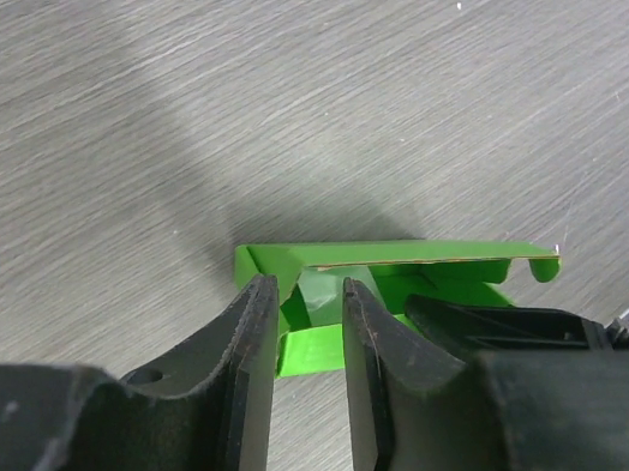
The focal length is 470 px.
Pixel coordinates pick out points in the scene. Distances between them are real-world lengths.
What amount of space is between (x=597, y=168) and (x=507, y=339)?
227 mm

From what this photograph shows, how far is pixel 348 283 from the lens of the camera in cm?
13.5

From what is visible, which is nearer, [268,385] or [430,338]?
[268,385]

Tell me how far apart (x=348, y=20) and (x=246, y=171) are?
104mm

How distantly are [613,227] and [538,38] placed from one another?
169 millimetres

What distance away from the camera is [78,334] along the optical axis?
24.0cm

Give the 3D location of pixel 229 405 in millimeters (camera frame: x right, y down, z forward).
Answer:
(-12, 24, 66)

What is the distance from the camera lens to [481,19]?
297mm

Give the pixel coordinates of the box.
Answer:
(414, 259)

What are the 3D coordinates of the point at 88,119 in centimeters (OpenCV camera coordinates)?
(-10.8, -5.6, 22.4)

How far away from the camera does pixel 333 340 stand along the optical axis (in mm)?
207

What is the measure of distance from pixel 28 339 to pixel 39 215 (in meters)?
0.062

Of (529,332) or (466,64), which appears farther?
(466,64)

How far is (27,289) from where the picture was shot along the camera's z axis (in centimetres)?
22.7

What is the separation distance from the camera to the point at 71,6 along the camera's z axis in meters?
0.213

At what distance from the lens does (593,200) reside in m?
0.364

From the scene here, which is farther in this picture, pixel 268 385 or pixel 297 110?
pixel 297 110

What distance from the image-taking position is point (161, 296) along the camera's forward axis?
25.2 centimetres
